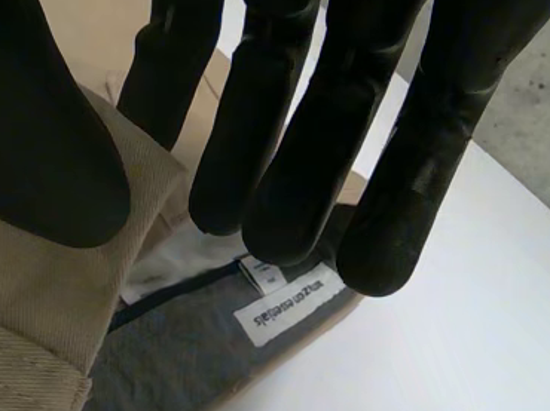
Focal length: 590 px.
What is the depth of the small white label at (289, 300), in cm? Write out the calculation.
Physical size ≈ 1.7 cm
Endpoints: (281, 287), (302, 320)
Size in the image = √((302 − 281)² + (320 − 287)²) = 39 px
Distance from the camera = focal length × physical size / size in the image = 590 × 1.7 / 39 = 25.7 cm
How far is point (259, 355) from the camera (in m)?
0.233
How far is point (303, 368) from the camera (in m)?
0.242
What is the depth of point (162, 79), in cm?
14.5
